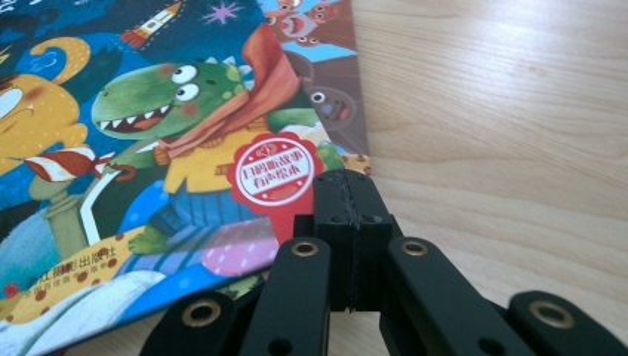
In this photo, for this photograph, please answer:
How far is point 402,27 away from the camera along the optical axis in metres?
0.207

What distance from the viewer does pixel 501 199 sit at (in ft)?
0.465

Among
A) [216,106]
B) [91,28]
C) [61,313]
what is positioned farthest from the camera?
[91,28]

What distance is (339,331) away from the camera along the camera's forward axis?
0.397 feet

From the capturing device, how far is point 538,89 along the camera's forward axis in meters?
0.171

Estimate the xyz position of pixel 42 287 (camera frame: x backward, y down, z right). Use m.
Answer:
(-0.119, 0.041, -0.101)

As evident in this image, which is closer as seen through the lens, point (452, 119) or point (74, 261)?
point (74, 261)

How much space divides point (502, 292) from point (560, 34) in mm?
163

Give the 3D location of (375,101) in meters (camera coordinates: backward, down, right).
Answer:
(-0.177, -0.042, 0.034)

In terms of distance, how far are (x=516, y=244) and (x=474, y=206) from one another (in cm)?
2.1

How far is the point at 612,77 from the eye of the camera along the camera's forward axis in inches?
6.67

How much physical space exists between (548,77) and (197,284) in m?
0.200

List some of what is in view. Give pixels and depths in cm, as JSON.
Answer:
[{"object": "red round seal", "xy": [273, 172], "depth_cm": 13.1}]

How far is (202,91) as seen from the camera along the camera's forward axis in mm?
153

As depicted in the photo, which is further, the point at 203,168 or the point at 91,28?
the point at 91,28

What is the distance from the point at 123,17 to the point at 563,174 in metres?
0.248

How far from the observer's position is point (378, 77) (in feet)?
0.611

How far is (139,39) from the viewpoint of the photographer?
0.581ft
